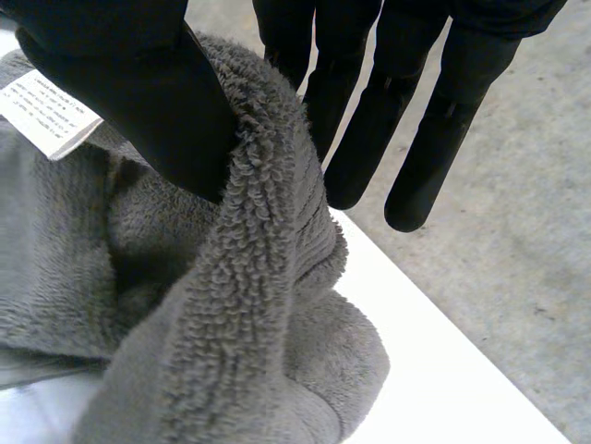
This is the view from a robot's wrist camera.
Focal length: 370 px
Relative to the camera, the surface at <228, 18> is deeper than the surface at <382, 228> by 134mm.
Measured from the camera, the surface at <524, 329> is 520mm away.
Seen from the camera, the surface at <435, 255> lies at a depth of 575mm.
